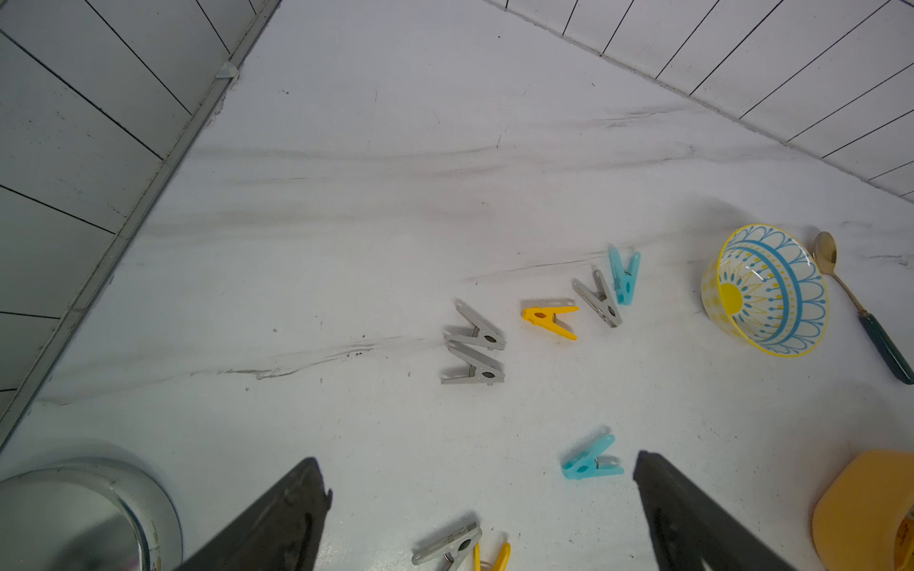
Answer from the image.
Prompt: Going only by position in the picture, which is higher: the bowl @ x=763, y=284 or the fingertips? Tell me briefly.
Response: In the picture, the bowl @ x=763, y=284 appears higher than the fingertips.

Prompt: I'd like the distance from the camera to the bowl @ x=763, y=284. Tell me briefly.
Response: Close to 34.4 cm.

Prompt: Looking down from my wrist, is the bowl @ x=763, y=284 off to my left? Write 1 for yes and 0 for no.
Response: 0

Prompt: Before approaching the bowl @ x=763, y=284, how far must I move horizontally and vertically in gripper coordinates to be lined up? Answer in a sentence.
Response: It's 31.5 cm to the right and 6.5 cm down in the gripper's frame.

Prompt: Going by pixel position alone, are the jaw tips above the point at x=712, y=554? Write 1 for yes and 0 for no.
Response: 1.

